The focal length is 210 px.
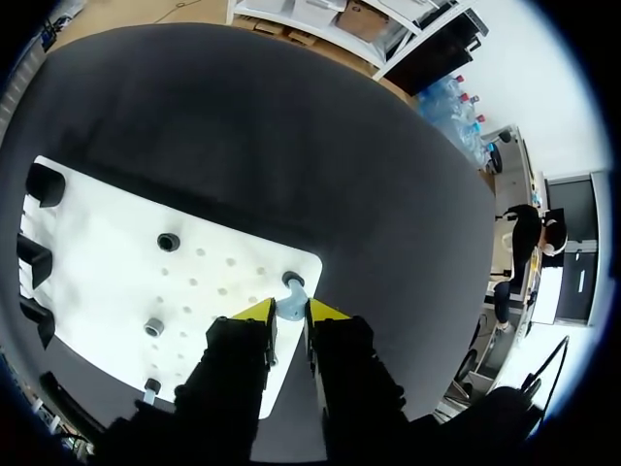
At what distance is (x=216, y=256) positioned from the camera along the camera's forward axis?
0.118 metres

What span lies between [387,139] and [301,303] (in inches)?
6.51

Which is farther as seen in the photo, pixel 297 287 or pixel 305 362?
pixel 305 362

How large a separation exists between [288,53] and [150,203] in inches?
6.94

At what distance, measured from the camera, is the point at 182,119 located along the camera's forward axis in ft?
0.385

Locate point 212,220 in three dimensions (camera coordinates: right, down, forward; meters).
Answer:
(-0.055, -0.004, 0.124)

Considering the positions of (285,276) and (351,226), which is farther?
(351,226)

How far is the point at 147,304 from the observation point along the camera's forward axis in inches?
3.97

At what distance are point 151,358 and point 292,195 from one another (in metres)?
0.163

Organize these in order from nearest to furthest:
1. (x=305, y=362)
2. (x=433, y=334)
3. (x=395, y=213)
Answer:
(x=305, y=362)
(x=395, y=213)
(x=433, y=334)

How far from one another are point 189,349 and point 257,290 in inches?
2.65

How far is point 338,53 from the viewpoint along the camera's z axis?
3.425ft

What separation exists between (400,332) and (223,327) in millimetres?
179

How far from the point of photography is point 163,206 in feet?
0.354

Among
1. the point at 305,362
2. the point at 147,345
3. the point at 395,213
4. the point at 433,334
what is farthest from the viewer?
the point at 433,334

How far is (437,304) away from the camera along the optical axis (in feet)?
0.624

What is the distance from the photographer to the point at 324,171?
0.149 m

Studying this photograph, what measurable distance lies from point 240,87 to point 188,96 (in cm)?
4.1

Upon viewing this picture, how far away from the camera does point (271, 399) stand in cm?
12.3

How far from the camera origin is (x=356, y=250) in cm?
15.6

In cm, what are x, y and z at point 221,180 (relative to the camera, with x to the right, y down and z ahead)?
(-5.0, -3.1, 12.6)

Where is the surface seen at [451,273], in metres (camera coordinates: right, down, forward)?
(0.193, 0.059, 0.200)

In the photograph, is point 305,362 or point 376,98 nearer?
point 305,362
